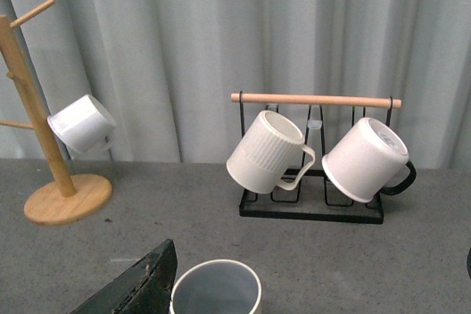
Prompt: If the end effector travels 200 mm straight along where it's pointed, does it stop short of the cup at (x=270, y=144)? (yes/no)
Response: yes

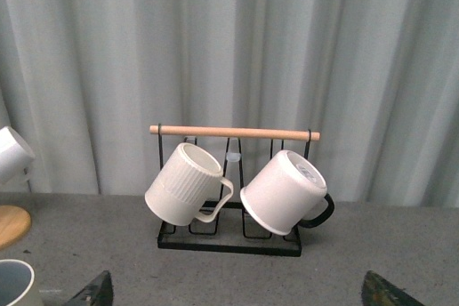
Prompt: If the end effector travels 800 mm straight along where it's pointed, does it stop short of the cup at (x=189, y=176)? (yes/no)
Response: no

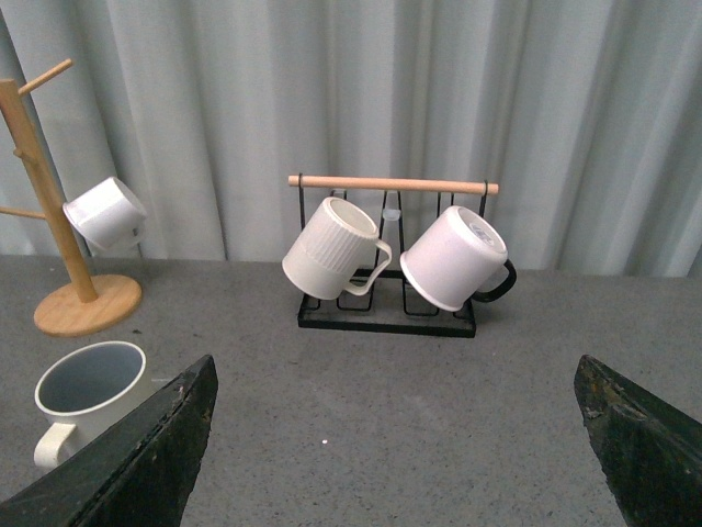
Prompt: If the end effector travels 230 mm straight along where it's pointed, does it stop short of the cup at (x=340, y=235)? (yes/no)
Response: yes

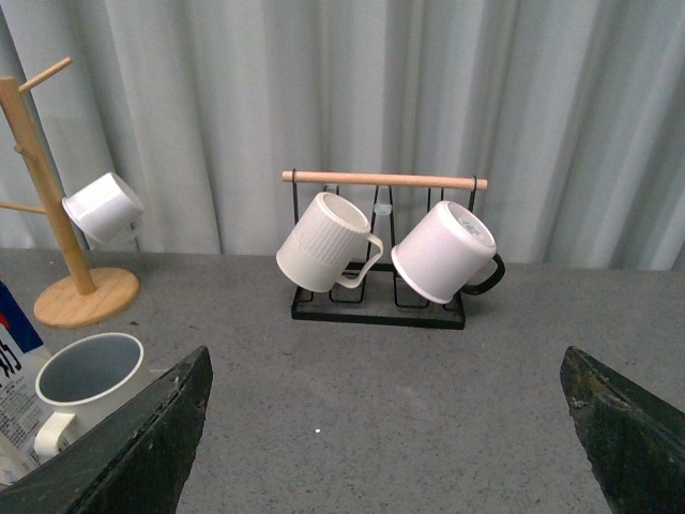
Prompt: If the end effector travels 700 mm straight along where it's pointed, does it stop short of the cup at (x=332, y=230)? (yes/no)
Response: no

